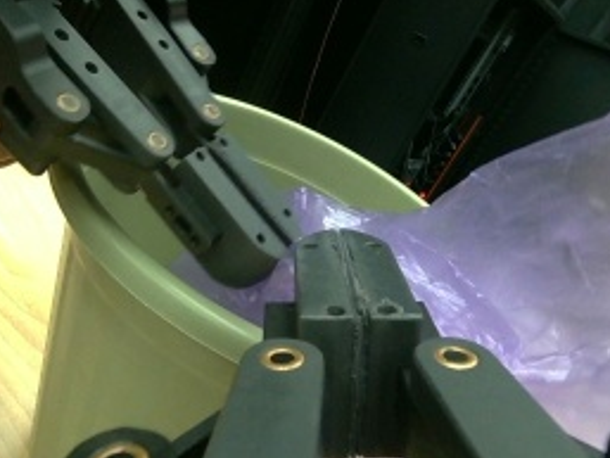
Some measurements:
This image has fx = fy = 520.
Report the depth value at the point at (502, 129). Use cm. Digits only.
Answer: 191.7
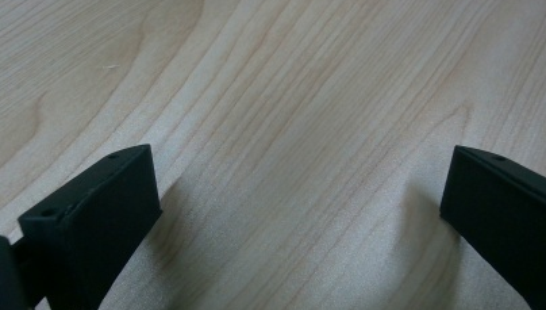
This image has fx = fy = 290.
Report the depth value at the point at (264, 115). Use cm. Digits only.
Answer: 11.2
